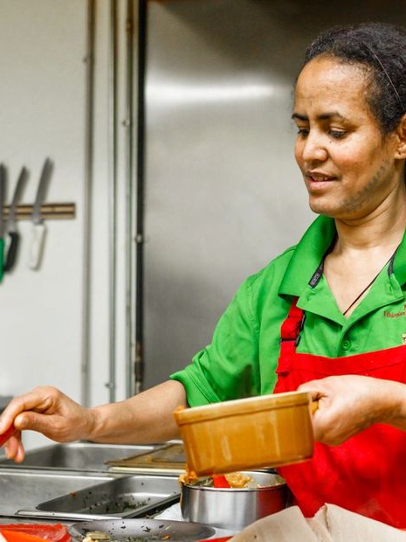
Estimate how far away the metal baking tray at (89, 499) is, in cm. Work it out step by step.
Endpoints: (17, 511), (179, 499)
True size ≈ 30.9 cm
Size in the image = √((179 - 17)² + (511 - 499)²) = 162 px
Focal length ≈ 910 px
Depth = focal length × true size / size in the image = 910 × 30.9 / 162 = 173.6 cm
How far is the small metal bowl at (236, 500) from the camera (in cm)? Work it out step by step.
Endpoints: (180, 513), (291, 496)
True size ≈ 16.4 cm
Size in the image = √((291 - 180)² + (513 - 496)²) = 112 px
Depth = focal length × true size / size in the image = 910 × 16.4 / 112 = 133.2 cm
